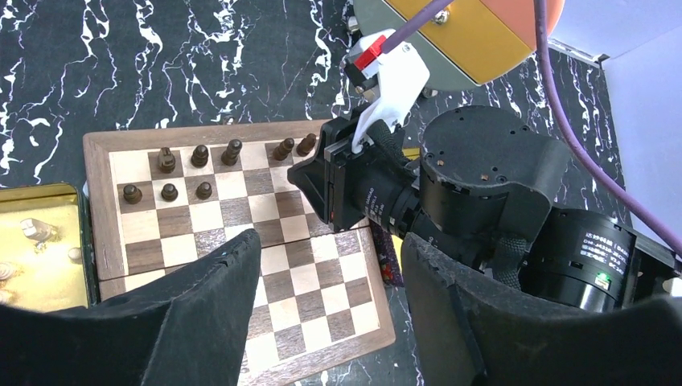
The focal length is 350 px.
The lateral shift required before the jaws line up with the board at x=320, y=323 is 14mm left.
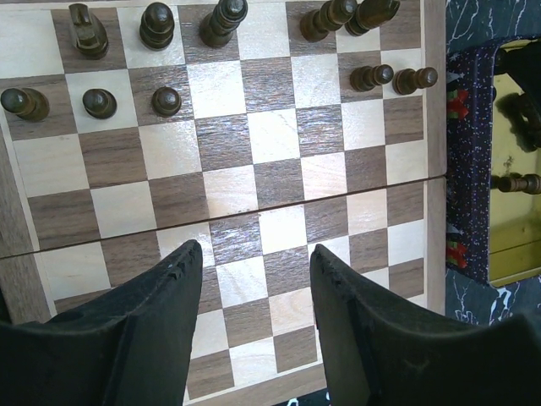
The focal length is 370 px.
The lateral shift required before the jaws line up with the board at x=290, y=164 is 21mm right.
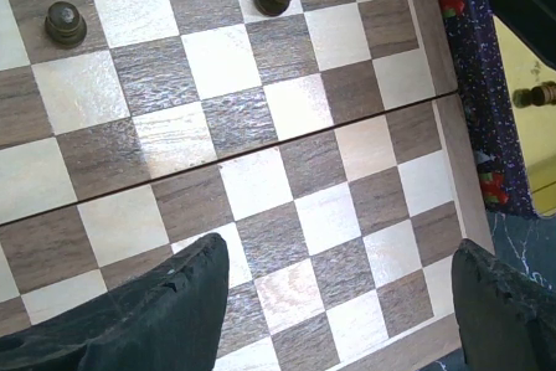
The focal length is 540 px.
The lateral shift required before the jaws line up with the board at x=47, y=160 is 119mm left.
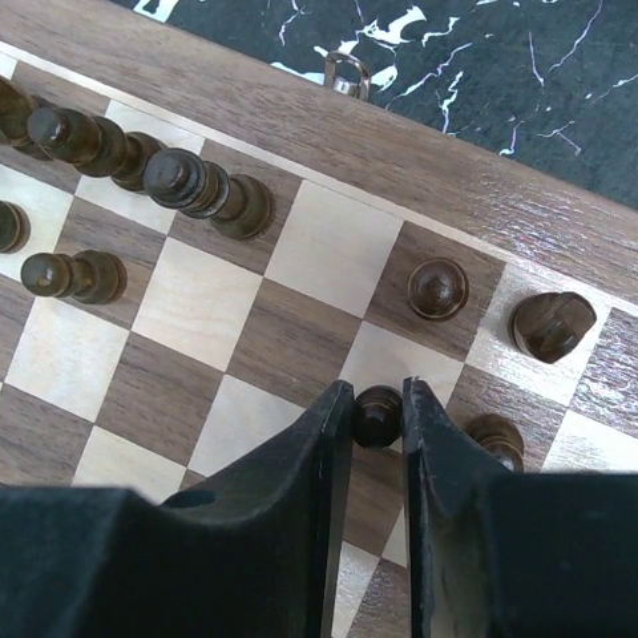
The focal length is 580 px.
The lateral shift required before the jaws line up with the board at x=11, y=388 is 109mm left.
